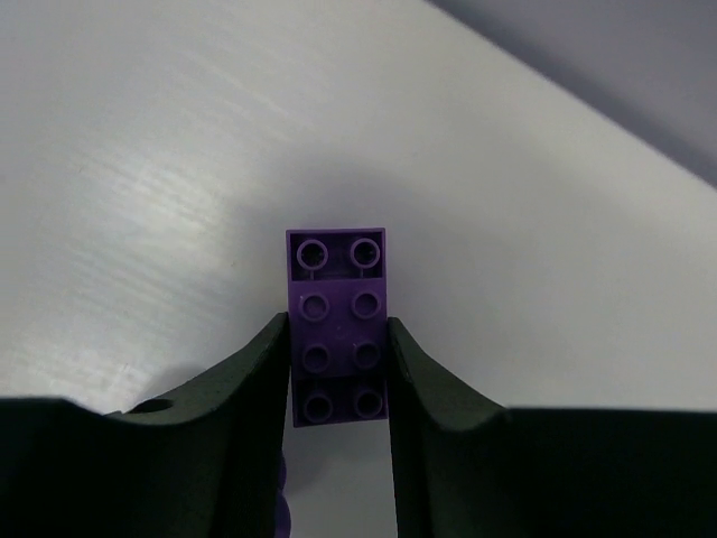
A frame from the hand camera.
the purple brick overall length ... 5.8 cm
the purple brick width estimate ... 2.8 cm
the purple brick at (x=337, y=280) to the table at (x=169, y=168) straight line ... 6.5 cm
